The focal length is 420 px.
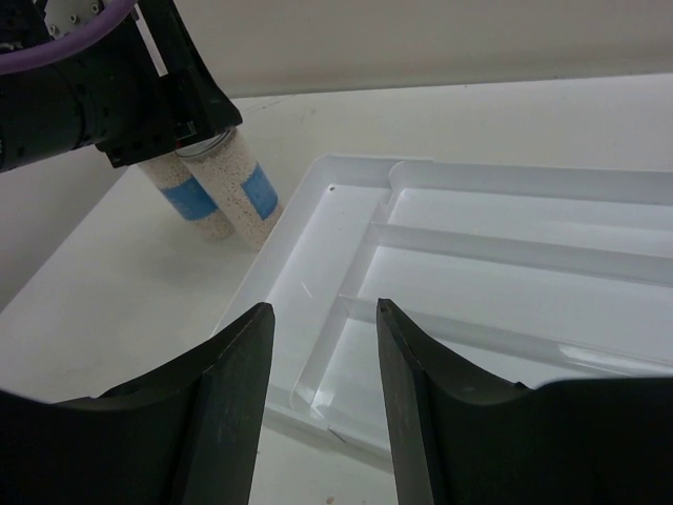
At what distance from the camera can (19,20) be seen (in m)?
0.194

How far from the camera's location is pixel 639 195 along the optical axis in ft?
1.127

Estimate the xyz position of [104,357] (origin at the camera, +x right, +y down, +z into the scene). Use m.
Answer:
(-0.250, 0.108, 0.439)

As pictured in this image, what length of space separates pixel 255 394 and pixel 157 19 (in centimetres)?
27.0

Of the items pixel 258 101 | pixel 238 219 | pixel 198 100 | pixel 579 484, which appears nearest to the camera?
pixel 579 484

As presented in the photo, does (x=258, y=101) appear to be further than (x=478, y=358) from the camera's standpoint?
Yes

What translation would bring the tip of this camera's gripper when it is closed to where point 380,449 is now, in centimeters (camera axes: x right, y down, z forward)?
(3.4, 11.5, 13.6)

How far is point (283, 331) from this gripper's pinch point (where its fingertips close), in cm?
24.6

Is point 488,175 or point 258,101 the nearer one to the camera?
point 488,175

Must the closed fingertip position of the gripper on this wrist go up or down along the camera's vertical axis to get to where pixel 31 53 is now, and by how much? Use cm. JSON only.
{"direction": "up", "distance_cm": 10.3}

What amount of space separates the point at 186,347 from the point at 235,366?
1.130 feet

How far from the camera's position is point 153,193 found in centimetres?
61.2

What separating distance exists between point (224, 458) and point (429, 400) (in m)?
0.049

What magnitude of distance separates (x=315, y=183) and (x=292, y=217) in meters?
0.054

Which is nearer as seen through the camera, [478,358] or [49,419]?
[49,419]

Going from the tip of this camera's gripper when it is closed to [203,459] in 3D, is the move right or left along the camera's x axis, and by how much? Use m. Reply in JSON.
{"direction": "left", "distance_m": 0.020}

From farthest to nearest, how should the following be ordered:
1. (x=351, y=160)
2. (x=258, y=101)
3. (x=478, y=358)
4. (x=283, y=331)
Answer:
(x=258, y=101) → (x=351, y=160) → (x=283, y=331) → (x=478, y=358)

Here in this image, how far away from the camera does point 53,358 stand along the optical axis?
464 mm

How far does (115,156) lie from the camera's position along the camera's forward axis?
312 millimetres

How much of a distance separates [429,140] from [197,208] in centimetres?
27.7

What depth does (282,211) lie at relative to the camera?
466 mm

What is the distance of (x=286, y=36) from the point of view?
62.5 centimetres

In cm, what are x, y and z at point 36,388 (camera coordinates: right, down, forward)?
(-32.8, 14.4, 44.4)

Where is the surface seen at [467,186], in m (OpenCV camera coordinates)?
(0.128, -0.069, 0.409)

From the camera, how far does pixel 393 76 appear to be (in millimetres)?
612

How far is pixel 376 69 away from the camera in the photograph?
0.614 m

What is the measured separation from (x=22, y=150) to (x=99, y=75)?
0.219ft
